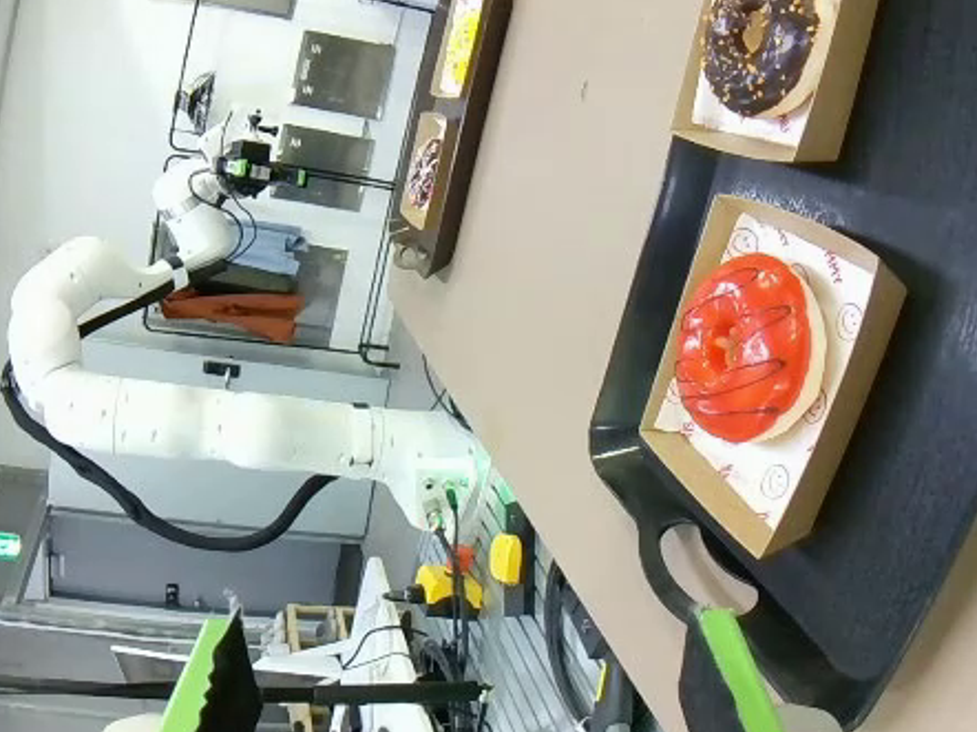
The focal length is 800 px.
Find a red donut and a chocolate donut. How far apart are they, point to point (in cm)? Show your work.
Red donut: at (739, 348), depth ~ 36.0 cm
Chocolate donut: at (772, 21), depth ~ 35.7 cm
Gap across the image ~ 17.3 cm
Depth gap = 36.0 - 35.7 = 0.3 cm
Total distance = sqrt(gap across the image**2 + depth gap**2) = sqrt(17.3**2 + 0.3**2) = 17.3 cm
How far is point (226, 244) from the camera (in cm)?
134.9
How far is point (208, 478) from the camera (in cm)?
451.4
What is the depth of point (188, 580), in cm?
493.2
